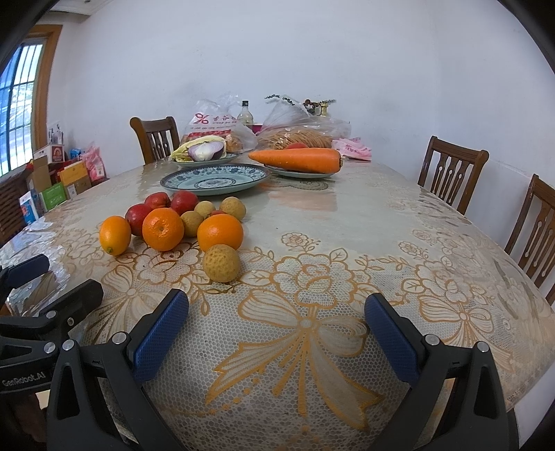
Do you know how wide the small yellow-brown fruit at (220,262) is? Use cm. Roughly is fine. Reply in plain English.
=> The breadth of the small yellow-brown fruit at (220,262) is about 2 cm.
which of the big carrot at (318,160) and the small yellow-brown fruit at (220,262) does the camera see from farther away
Reply in plain English.
=> Measured from the camera, the farther of the big carrot at (318,160) and the small yellow-brown fruit at (220,262) is the big carrot.
depth of the blue-patterned plate at (211,180)
Use cm. Roughly is fine. Reply in plain English.
=> The blue-patterned plate at (211,180) lies at roughly 34 cm from the camera.
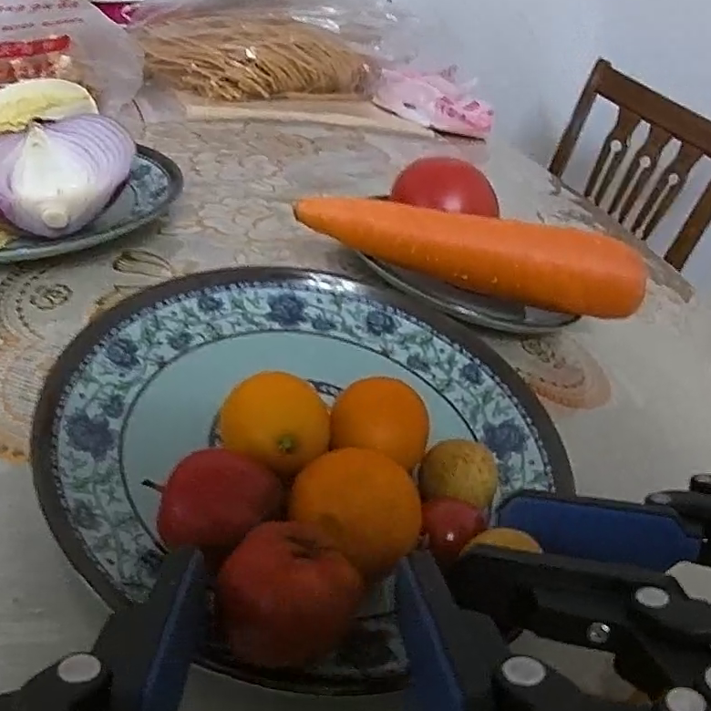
Do you know how wide the red fruit at (291,592) is? Use cm. Roughly is fine. Reply in plain English.
=> The breadth of the red fruit at (291,592) is about 3 cm.
which of the blue-patterned plate at (134,395) and the red fruit at (291,592) does the camera see from farther away
Reply in plain English.
=> Measured from the camera, the farther of the blue-patterned plate at (134,395) and the red fruit at (291,592) is the blue-patterned plate.
depth of the carrot at (554,267)
Use cm. Roughly is fine. Reply in plain English.
=> The carrot at (554,267) lies at roughly 24 cm from the camera.
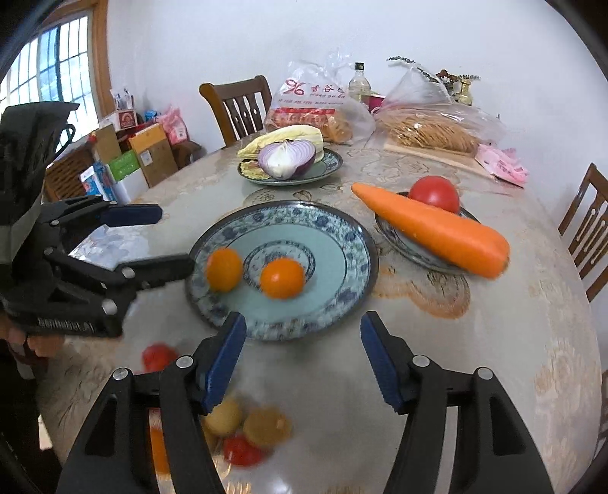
which of the halved onion at (288,158) and the carrot at (465,242) does the camera see from farther away
Reply in plain English.
=> Measured from the camera, the farther of the halved onion at (288,158) and the carrot at (465,242) is the halved onion.
depth of the tomato at (436,191)
Use cm. Roughly is fine. Reply in plain English.
=> The tomato at (436,191) lies at roughly 22 cm from the camera.
